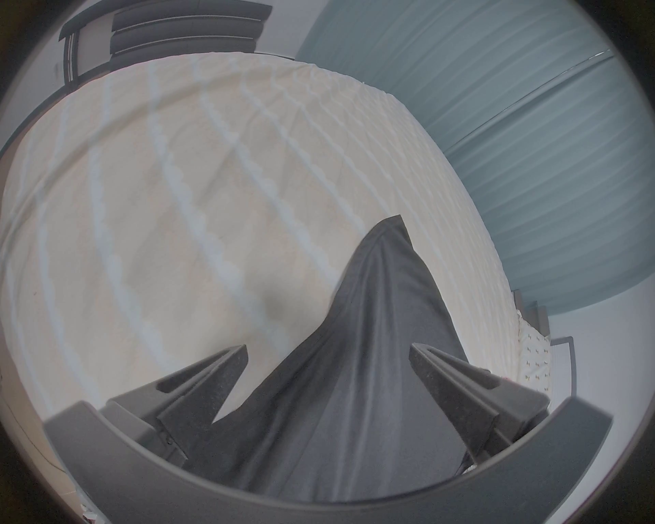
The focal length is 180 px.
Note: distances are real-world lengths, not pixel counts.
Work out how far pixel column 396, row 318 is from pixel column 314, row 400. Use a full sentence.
The distance of pixel column 396, row 318 from pixel column 314, row 400 is about 124 millimetres.
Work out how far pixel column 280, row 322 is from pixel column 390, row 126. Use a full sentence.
The distance of pixel column 280, row 322 from pixel column 390, row 126 is about 589 millimetres.
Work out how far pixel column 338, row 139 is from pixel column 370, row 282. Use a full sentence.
The distance of pixel column 338, row 139 from pixel column 370, row 282 is about 241 millimetres.
